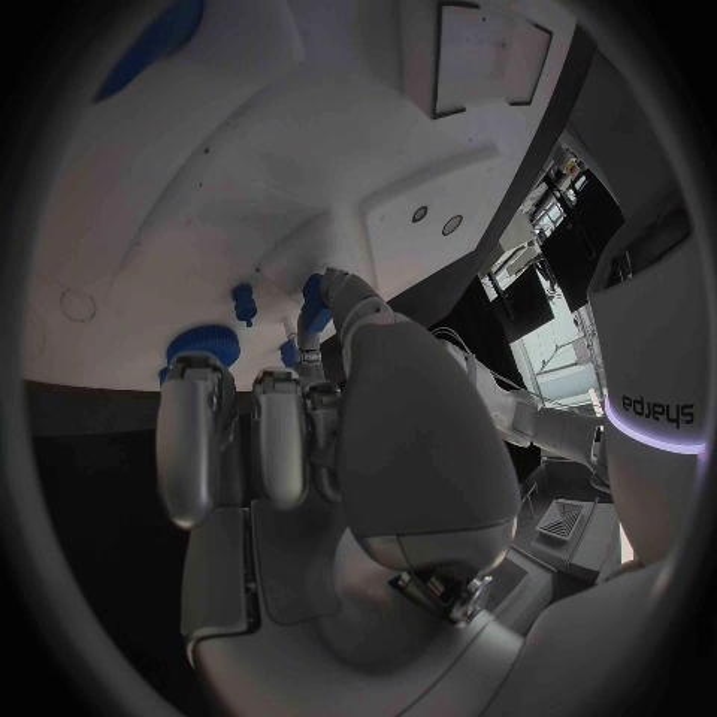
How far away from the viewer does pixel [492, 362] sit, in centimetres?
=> 127.6 centimetres
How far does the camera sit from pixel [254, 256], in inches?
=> 4.0 inches
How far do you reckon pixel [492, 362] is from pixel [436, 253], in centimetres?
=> 143.7 centimetres
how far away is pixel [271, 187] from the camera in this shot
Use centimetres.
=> 7.2 centimetres
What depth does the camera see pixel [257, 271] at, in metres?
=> 0.111 metres
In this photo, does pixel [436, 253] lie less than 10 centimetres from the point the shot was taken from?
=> No
